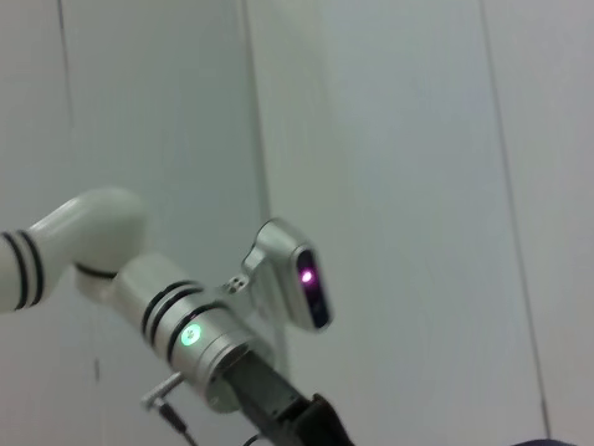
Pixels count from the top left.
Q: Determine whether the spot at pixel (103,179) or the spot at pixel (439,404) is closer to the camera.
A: The spot at pixel (439,404).
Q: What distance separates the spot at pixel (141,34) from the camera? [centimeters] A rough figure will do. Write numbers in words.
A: One hundred fifty-six centimetres.
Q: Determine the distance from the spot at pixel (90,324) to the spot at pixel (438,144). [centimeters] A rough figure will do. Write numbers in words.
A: Eighty-eight centimetres.
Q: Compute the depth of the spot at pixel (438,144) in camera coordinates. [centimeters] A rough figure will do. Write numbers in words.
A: Ninety-three centimetres.
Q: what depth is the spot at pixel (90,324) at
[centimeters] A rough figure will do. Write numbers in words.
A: One hundred fifty centimetres.
